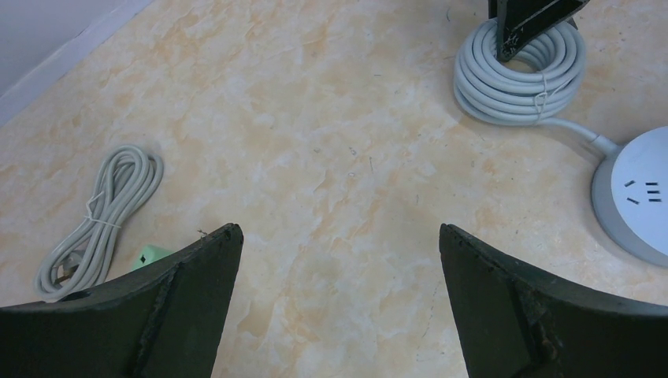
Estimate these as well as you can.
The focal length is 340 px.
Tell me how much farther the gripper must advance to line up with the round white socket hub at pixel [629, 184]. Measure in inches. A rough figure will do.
3 in
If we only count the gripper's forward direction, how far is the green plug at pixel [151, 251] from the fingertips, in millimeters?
59 mm
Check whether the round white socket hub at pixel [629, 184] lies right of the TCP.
yes
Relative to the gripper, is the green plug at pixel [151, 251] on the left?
yes
